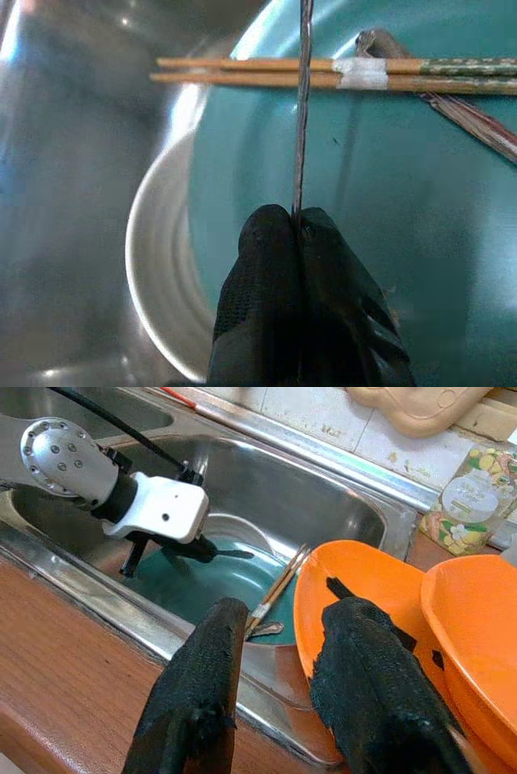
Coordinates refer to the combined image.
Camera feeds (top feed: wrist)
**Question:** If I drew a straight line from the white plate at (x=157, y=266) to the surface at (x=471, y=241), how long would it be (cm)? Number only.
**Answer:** 15.8

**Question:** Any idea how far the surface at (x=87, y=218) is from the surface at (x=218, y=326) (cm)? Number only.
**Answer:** 25.4

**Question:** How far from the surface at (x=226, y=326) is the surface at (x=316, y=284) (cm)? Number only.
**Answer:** 1.9

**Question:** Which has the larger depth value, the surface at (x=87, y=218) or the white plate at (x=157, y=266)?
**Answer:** surface at (x=87, y=218)

